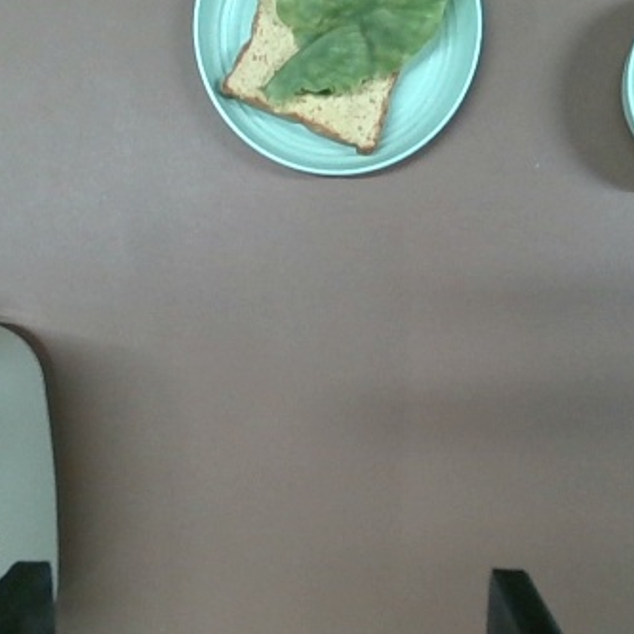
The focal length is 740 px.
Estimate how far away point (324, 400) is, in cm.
56.4
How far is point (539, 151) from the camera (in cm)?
53.5
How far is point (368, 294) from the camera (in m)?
0.552
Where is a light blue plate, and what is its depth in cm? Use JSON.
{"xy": [433, 84], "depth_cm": 52.1}
